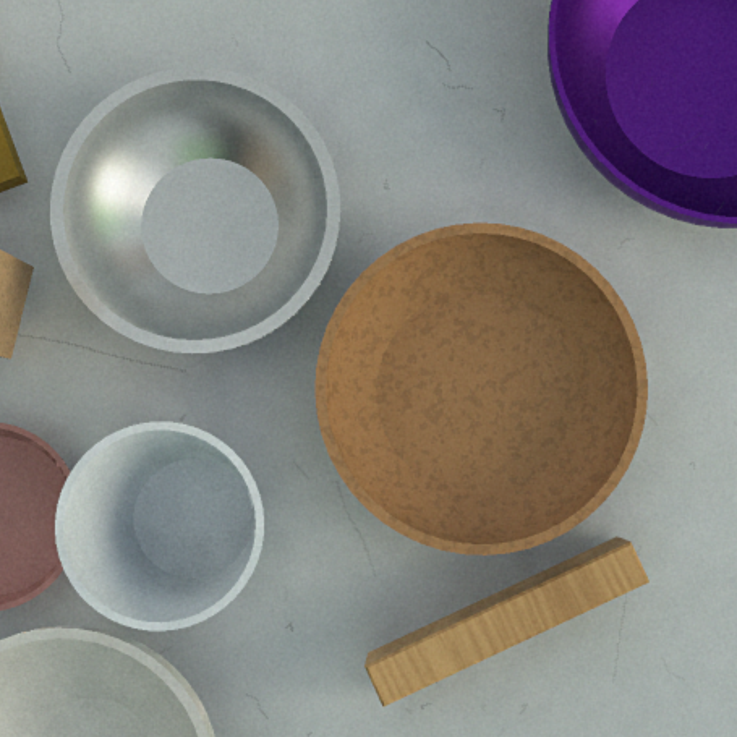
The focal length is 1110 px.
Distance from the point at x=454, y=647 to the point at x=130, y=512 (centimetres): 10cm
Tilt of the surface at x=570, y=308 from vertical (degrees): 47°
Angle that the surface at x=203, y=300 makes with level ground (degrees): 33°
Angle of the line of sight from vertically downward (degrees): 6°
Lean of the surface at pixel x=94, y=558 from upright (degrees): 9°
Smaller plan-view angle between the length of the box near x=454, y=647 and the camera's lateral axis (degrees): 24°
